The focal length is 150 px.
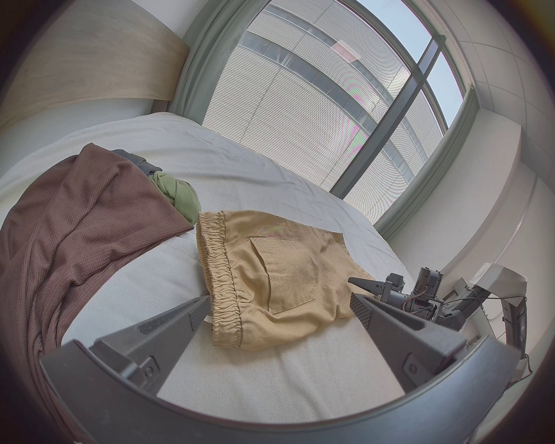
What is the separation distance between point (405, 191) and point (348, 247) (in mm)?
1550

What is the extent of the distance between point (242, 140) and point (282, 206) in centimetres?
83.1

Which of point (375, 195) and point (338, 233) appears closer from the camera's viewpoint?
point (338, 233)

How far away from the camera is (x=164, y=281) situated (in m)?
0.126

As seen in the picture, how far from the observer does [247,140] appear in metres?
1.041

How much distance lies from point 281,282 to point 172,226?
0.168 meters

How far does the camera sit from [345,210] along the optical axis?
1077mm

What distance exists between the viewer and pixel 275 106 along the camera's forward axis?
92.4cm

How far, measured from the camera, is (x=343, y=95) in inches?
36.37

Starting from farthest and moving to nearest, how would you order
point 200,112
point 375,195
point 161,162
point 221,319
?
1. point 375,195
2. point 200,112
3. point 161,162
4. point 221,319

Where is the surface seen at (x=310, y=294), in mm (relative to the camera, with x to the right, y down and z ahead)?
(58, 123, 242)

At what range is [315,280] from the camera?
27.6 centimetres

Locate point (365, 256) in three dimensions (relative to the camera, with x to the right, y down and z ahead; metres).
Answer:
(0.372, 0.143, 0.572)

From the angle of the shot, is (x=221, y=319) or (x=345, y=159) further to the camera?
(x=345, y=159)

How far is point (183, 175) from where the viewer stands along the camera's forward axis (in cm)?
33.0

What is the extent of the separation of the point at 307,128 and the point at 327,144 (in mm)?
235

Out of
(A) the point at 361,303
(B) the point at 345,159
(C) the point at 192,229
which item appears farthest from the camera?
(B) the point at 345,159

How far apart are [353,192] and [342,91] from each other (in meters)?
0.930

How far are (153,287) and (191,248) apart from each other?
7.0 centimetres

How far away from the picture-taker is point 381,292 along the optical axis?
254mm

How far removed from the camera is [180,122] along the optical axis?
66.2cm

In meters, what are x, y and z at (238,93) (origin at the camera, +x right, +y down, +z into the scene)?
(-0.273, -0.901, 0.824)

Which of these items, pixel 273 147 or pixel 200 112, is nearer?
pixel 200 112
